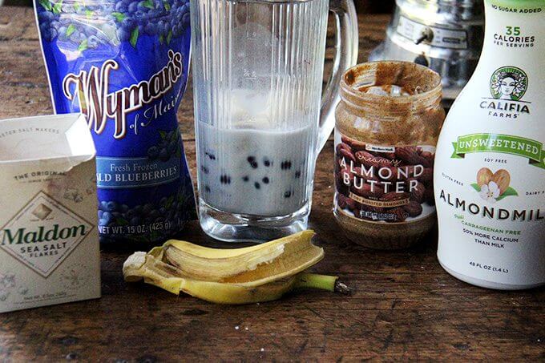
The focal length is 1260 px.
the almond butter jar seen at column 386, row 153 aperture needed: 0.079 metres
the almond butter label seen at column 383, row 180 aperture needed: 0.079 metres
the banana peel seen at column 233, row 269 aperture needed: 0.040 metres
